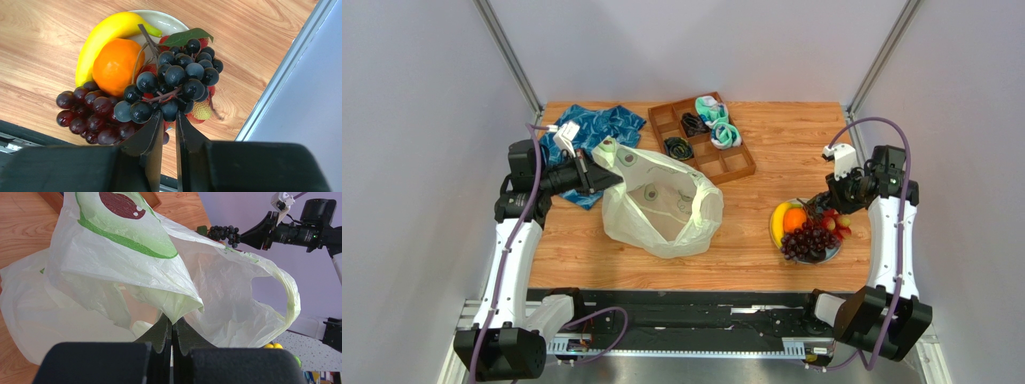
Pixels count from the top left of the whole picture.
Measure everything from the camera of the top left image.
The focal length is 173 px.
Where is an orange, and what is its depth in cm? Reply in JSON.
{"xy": [116, 64], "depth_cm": 21.0}
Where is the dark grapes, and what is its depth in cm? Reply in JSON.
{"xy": [180, 76], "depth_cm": 14.4}
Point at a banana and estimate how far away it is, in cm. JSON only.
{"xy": [104, 36], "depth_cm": 23.6}
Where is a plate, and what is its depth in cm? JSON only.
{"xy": [166, 22], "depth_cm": 27.3}
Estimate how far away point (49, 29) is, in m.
0.268
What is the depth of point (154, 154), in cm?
8.4
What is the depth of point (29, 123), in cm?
30.3
